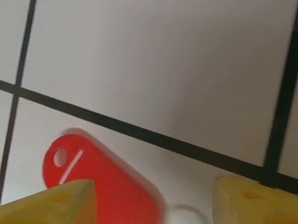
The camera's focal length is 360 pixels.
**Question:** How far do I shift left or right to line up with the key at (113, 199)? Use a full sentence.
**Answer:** The sideways correction needed to align the end effector with the key at (113, 199) is 1.3cm to the left.

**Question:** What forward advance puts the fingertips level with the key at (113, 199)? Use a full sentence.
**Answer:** The approach-axis offset between the TCP and the key at (113, 199) is 1.6cm.

